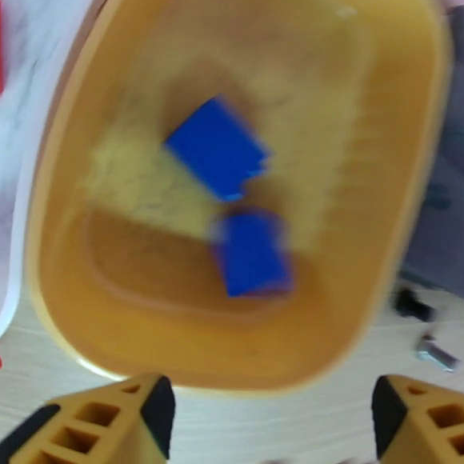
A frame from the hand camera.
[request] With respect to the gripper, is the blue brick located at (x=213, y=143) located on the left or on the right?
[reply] left
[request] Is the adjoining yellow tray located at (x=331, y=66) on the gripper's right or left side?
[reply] right
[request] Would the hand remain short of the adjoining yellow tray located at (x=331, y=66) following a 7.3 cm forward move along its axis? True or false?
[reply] True.
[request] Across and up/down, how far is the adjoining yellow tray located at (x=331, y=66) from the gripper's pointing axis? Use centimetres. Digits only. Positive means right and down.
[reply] (3.7, -8.7)
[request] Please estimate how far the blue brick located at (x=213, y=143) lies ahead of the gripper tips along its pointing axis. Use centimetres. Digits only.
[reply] 8.8
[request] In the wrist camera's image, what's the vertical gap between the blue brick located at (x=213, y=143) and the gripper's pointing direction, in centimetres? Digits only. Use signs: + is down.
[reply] -5.1
